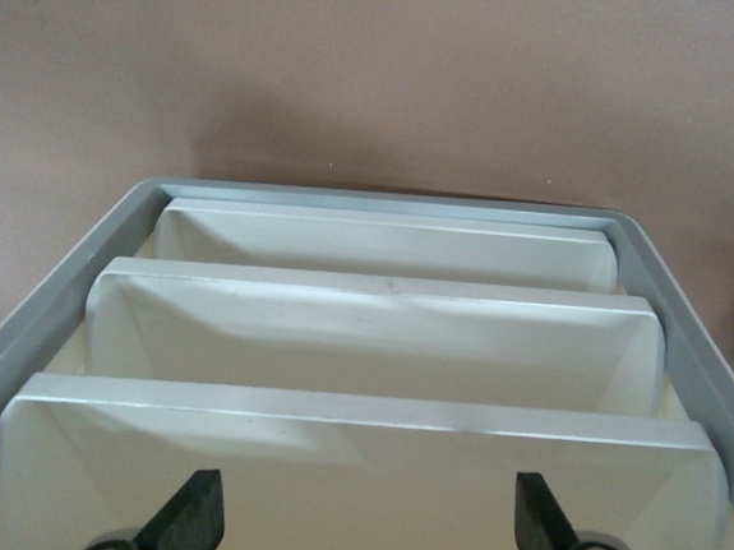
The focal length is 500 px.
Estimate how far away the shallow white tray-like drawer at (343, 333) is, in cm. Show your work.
Actual span ≈ 25.1 cm
Endpoints: (88, 314), (662, 357)
Span in pixels = √((662 - 88)² + (357 - 314)²) = 576 px
Depth = focal length · actual span / span in pixels = 500 · 25.1 / 576 = 21.8 cm
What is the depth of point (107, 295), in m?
0.223
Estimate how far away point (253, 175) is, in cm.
29.3
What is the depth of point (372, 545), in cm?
21.9
